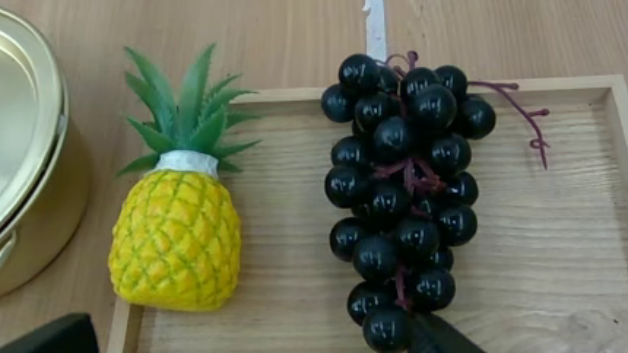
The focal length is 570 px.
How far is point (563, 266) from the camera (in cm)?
27.4
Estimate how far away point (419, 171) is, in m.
0.272
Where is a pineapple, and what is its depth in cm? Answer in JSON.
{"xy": [175, 232], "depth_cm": 24.3}
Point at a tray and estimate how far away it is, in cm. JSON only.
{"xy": [568, 289], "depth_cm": 26.9}
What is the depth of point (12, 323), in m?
0.304
